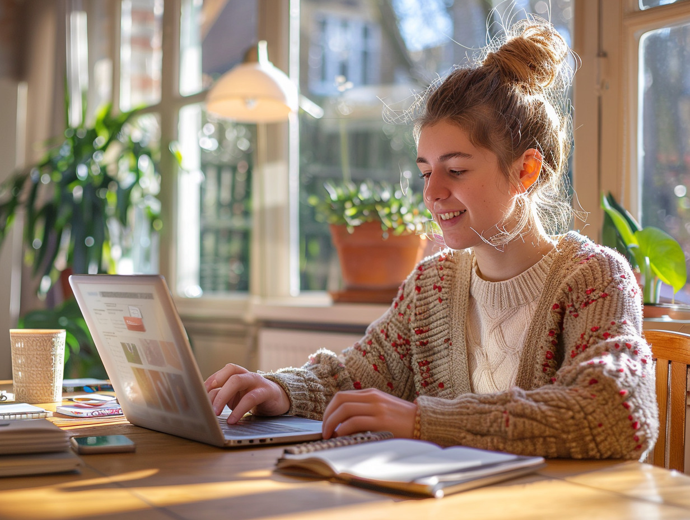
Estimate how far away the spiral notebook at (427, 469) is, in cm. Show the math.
Edge pixels: (278, 467), (543, 459)
True size across the view ≈ 27.4 cm
Size in the image = √((543 − 278)² + (467 − 459)²) = 265 px
Focal length ≈ 720 px
Distance = focal length × true size ÷ size in the image = 720 × 27.4 ÷ 265 = 74.4 cm
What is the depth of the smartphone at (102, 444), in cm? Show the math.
Edge pixels: (72, 446), (134, 443)
True size across the view ≈ 7.7 cm
Size in the image = √((134 − 72)² + (446 − 443)²) = 62 px
Distance = focal length × true size ÷ size in the image = 720 × 7.7 ÷ 62 = 89.4 cm
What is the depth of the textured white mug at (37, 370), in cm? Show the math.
Edge pixels: (37, 329), (37, 402)
True size across the view ≈ 12.7 cm
Size in the image = 402 − 329 = 73 px
Distance = focal length × true size ÷ size in the image = 720 × 12.7 ÷ 73 = 125.3 cm
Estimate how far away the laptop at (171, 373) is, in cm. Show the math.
Edge pixels: (70, 276), (320, 437)
True size across the view ≈ 39.1 cm
Size in the image = √((320 − 70)² + (437 − 276)²) = 297 px
Distance = focal length × true size ÷ size in the image = 720 × 39.1 ÷ 297 = 94.8 cm
